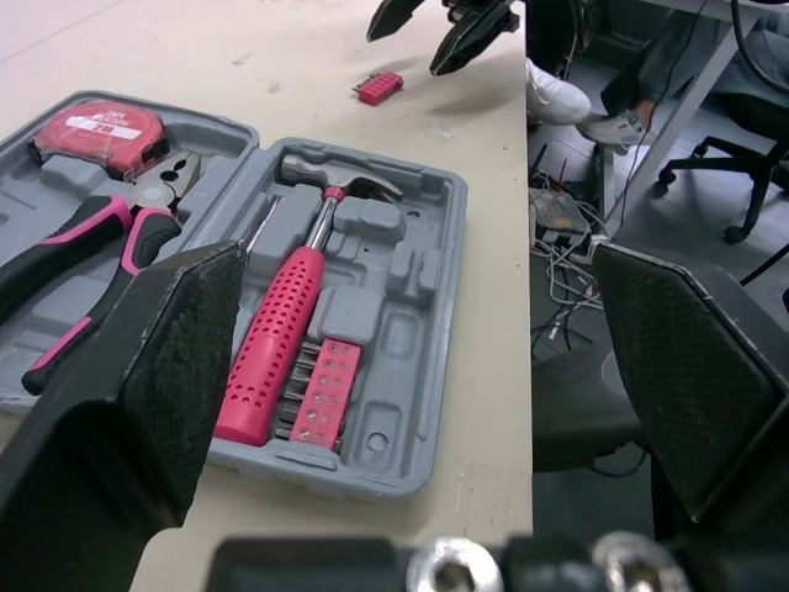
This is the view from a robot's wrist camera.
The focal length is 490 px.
Jaw opening for the pink bit strip in cm? -> 1.7 cm
What's the range from the camera to the pink bit strip in cm? -> 18.8 cm
